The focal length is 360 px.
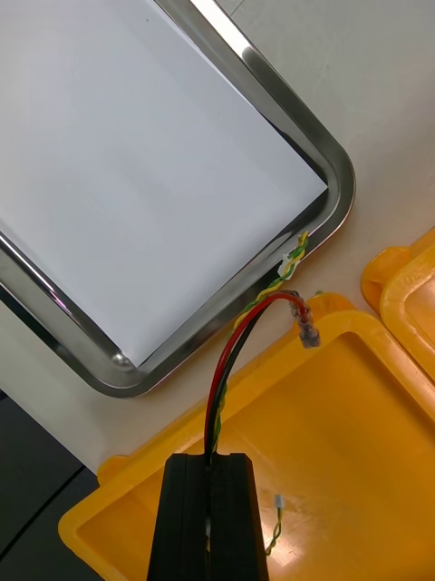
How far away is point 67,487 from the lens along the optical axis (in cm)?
52.4

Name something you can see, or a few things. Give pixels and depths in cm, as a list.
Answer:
- metal tray (336, 168): 22.8 cm

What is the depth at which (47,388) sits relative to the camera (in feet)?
1.092

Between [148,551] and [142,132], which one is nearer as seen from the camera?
[142,132]

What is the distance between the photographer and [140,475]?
266 millimetres

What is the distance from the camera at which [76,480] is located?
1.763 feet

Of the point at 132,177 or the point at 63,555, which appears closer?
the point at 132,177

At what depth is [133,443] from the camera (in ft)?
1.114

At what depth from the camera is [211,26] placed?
8.73 inches

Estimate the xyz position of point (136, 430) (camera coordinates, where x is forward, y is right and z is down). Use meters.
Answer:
(0.335, -0.069, 0.132)

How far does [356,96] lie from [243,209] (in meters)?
0.108

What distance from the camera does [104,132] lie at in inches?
10.45

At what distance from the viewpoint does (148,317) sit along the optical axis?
299mm

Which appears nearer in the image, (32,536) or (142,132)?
(142,132)

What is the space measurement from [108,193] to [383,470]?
1.095 feet

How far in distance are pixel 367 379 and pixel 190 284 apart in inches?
6.51

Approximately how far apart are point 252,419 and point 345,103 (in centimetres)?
26.0

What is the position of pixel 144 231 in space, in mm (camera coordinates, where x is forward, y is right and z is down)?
(281, -51, -46)
